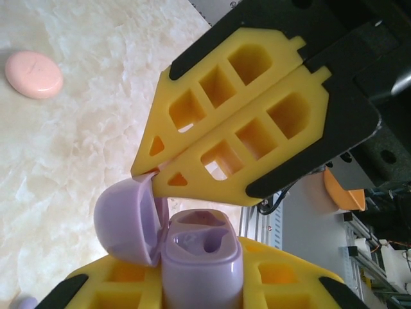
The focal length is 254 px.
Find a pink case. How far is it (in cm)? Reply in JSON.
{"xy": [34, 73], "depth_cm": 24.3}
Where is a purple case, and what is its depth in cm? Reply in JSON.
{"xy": [202, 258], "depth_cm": 5.7}
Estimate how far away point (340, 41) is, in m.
0.066
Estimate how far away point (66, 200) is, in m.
0.249
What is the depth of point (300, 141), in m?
0.069
